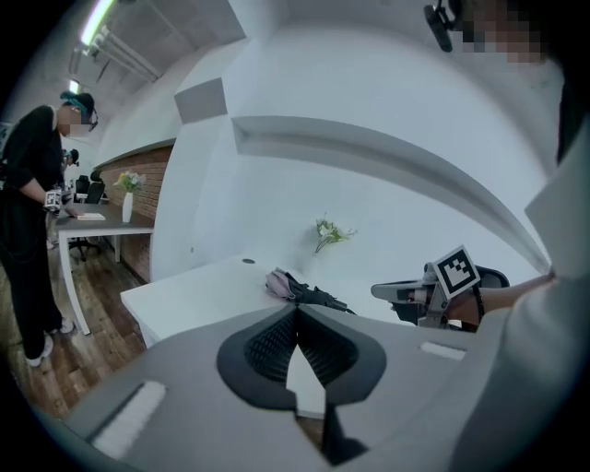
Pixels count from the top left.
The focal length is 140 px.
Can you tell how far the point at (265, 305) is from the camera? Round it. 35 cm
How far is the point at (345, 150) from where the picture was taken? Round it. 65 cm
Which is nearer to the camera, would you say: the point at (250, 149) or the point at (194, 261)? The point at (194, 261)
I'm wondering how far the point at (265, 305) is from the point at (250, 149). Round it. 82 cm
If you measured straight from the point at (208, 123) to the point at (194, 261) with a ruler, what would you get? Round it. 76 cm
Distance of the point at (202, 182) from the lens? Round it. 58 cm
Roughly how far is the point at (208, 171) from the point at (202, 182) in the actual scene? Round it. 6 cm
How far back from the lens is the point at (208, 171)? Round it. 59 cm
